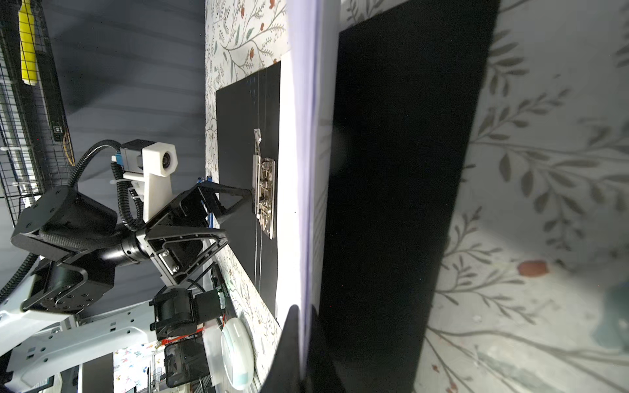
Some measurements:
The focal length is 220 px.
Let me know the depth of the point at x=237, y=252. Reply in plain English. The point at x=237, y=252 is at a depth of 43.5 centimeters.
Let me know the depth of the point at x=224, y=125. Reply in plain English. The point at x=224, y=125 is at a depth of 45.5 centimeters.
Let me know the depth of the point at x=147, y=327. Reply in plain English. The point at x=147, y=327 is at a depth of 43.9 centimeters.
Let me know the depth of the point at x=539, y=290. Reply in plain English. The point at x=539, y=290 is at a depth of 8.9 centimeters.
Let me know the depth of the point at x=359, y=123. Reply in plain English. The point at x=359, y=123 is at a depth of 15.8 centimeters.
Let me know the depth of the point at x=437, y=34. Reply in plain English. The point at x=437, y=34 is at a depth of 11.3 centimeters.
